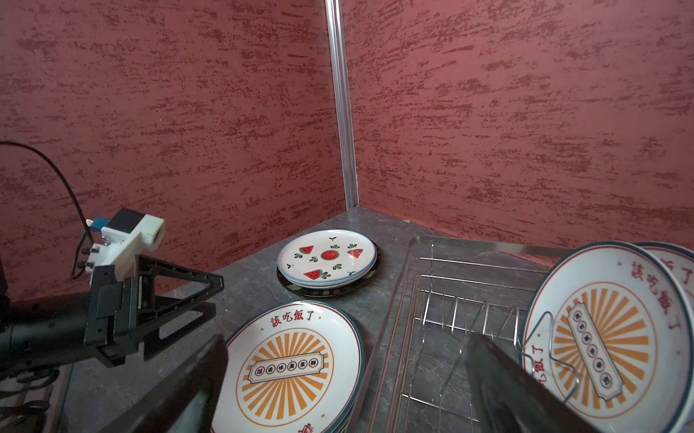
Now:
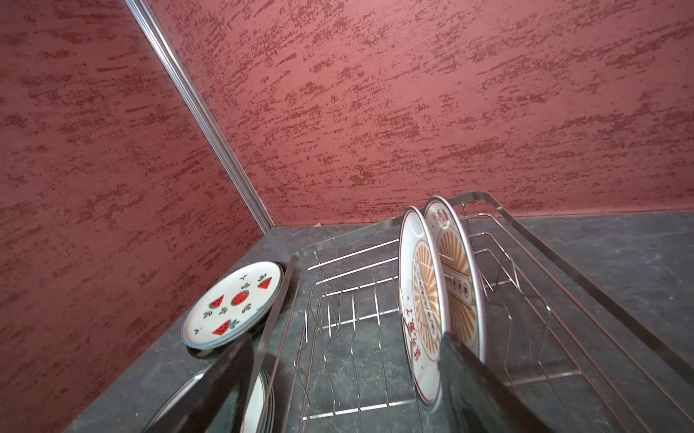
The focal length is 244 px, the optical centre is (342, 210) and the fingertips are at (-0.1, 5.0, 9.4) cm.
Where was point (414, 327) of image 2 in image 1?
[543, 369]
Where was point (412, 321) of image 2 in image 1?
[541, 361]
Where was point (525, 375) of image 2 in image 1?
out of view
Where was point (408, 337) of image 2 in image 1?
[535, 375]
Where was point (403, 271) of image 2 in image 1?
[539, 305]
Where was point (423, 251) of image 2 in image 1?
[608, 295]
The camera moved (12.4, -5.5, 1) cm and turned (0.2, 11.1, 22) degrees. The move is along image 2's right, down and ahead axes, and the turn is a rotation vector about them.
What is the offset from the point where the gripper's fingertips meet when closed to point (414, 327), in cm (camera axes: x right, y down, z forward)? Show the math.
Same point in image 1: (543, 369)
Lens distortion: small
Corrected for the turn = (543, 369) rotated by (-0.2, -11.1, -22) degrees = (511, 281)
Parallax in x = 511 - 414 = 97 px
Pixels from centre = 511 - 342 = 169 px
Depth = (focal length × move right - pixels from centre × move ahead) / parallax = (244 × 12.4 - 169 × 1) / 97 = (3025.6 - 169) / 97 = 2856.6 / 97 = 29.4 cm
Right of the camera ≈ 8.7 cm
Down from the camera ≈ 13.3 cm
From the fingertips = (right, down, depth) - fingertips = (8.7, 13.3, 29.4) - (-0.1, 5.0, 9.4) = (8.8, 8.3, 20.0) cm
Between the fingers? no
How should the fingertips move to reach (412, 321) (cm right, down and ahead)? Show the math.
Same point in image 1: (541, 361)
Lens distortion: small
Corrected for the turn = (541, 361) rotated by (-0.2, -11.1, -22) degrees = (508, 276)
Parallax in x = 508 - 412 = 96 px
Pixels from centre = 508 - 342 = 166 px
Depth = (focal length × move right - pixels from centre × move ahead) / parallax = (244 × 12.4 - 166 × 1) / 96 = (3025.6 - 166) / 96 = 2859.6 / 96 = 29.8 cm
Right of the camera ≈ 8.6 cm
Down from the camera ≈ 12.7 cm
From the fingertips = (right, down, depth) - fingertips = (8.6, 12.7, 29.8) - (-0.1, 5.0, 9.4) = (8.7, 7.7, 20.4) cm
Between the fingers? no
